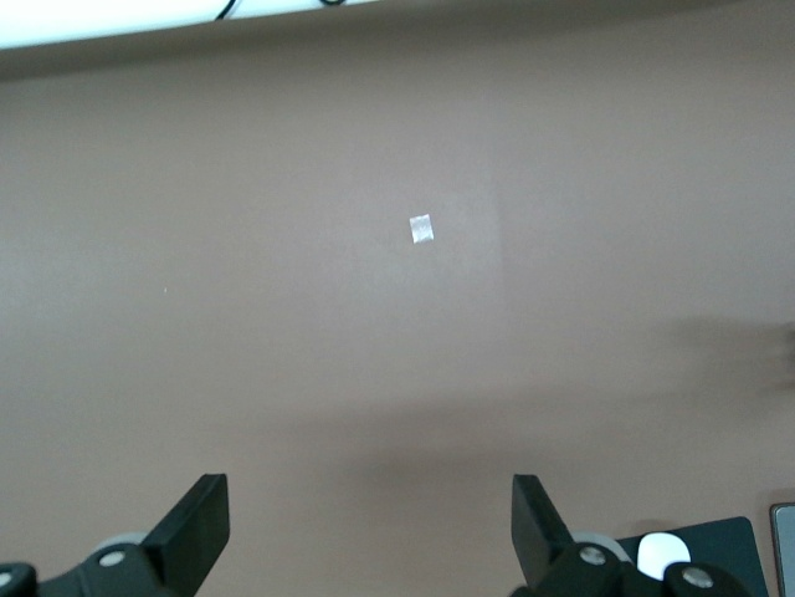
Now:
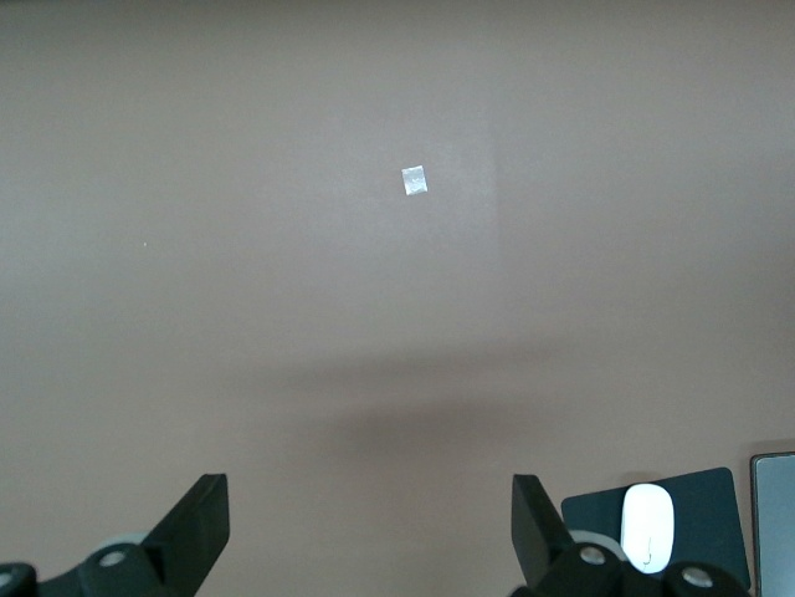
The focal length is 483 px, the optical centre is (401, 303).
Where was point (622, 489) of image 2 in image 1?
[637, 538]
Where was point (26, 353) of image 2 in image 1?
[48, 395]
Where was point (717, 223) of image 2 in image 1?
[719, 267]
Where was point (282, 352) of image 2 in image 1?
[293, 395]
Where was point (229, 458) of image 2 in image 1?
[238, 501]
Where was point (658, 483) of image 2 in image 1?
[674, 532]
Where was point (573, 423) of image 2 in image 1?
[583, 468]
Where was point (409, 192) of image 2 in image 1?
[416, 240]
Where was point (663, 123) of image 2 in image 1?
[660, 173]
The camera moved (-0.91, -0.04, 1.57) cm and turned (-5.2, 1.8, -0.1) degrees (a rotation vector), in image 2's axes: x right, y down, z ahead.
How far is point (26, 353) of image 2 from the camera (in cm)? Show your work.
Match in image 1: (48, 395)
Lens distortion: small
Without the rotation = (48, 395) rotated by (5.2, -1.8, 0.1) degrees = (29, 351)
Shift in x = 29 - 26 = 3 px, too small to triangulate
Depth ≈ 59.3 cm
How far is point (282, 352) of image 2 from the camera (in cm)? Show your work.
Match in image 1: (293, 395)
Lens distortion: small
Without the rotation = (293, 395) rotated by (5.2, -1.8, 0.1) degrees = (278, 351)
Shift in x = 278 - 282 = -4 px, too small to triangulate
Depth ≈ 58.0 cm
